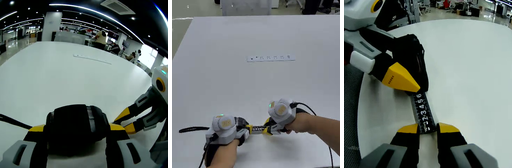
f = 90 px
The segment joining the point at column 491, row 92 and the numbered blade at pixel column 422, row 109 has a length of 5 inches.
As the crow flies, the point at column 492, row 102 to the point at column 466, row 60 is 5 inches.
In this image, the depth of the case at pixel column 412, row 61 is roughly 5 inches.
